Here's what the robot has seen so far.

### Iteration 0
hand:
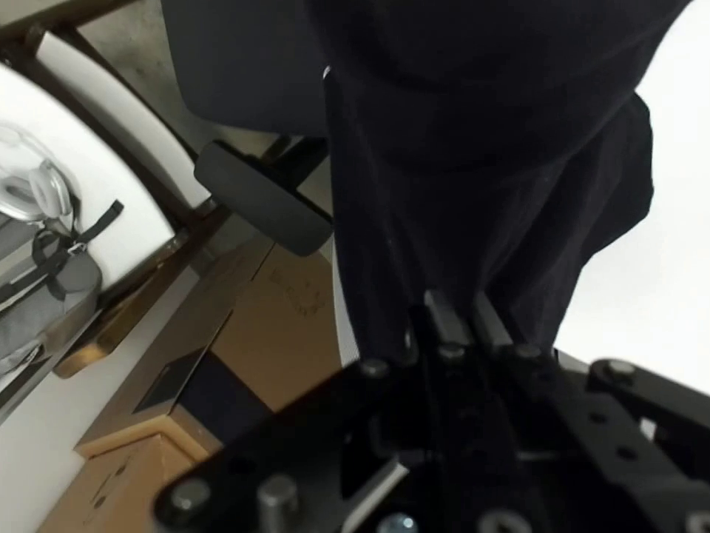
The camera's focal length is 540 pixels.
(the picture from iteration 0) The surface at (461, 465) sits 3.4 inches from the camera.
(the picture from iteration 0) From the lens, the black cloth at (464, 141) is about 5.5 inches away.

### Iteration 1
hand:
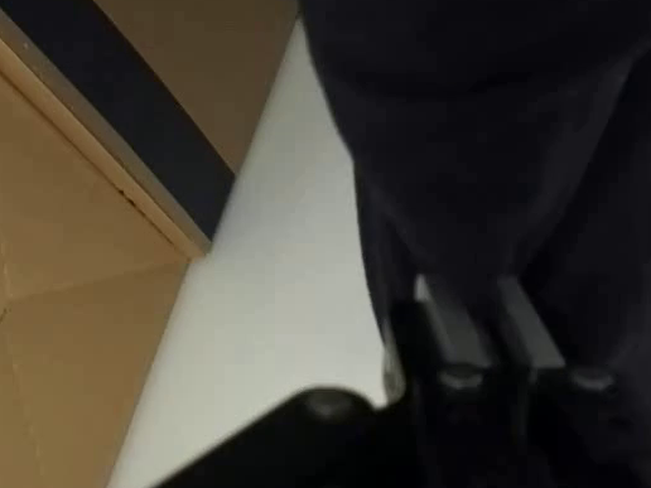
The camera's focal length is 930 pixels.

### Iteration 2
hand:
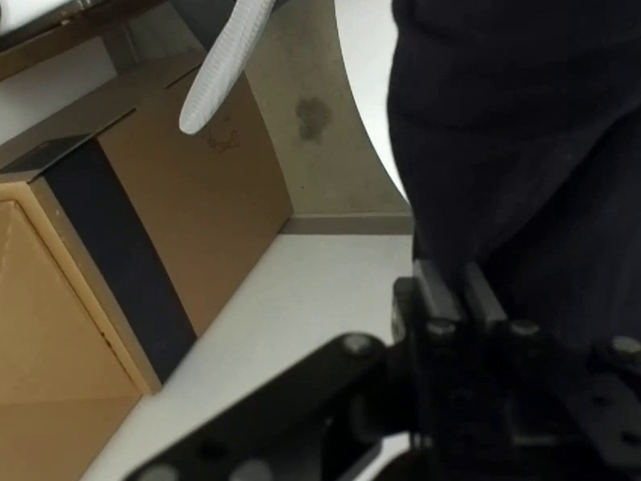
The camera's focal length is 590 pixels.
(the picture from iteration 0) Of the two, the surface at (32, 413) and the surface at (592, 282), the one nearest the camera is the surface at (592, 282).
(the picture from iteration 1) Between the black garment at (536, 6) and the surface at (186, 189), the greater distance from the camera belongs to the surface at (186, 189).
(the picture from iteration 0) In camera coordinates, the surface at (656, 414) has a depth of 4.4 inches.
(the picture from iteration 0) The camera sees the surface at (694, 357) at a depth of 27.8 inches.
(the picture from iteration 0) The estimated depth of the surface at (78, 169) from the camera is 38.3 inches.
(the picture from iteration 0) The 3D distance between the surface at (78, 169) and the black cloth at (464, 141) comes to 39.1 inches.
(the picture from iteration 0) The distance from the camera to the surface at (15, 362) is 41.4 inches.
